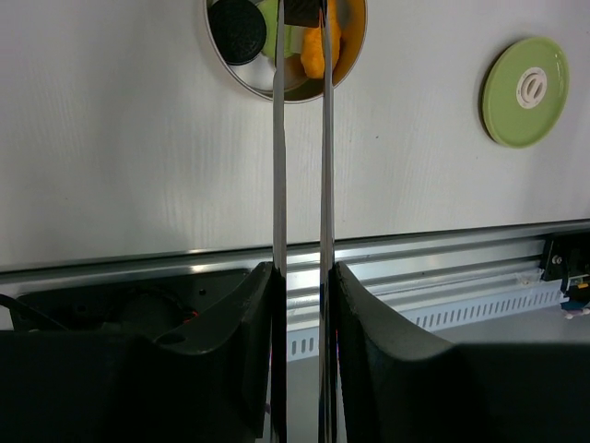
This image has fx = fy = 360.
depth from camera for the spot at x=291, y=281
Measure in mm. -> About 378 millimetres from the camera.
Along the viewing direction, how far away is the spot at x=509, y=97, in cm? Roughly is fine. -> Its depth is about 39 centimetres.
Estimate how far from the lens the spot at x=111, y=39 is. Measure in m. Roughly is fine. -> It's about 0.26 metres away.
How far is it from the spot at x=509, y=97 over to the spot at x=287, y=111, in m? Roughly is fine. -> Estimated: 0.25 metres.
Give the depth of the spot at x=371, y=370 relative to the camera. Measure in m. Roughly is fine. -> 0.06 metres from the camera.
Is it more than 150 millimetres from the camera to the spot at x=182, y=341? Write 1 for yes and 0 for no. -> 0
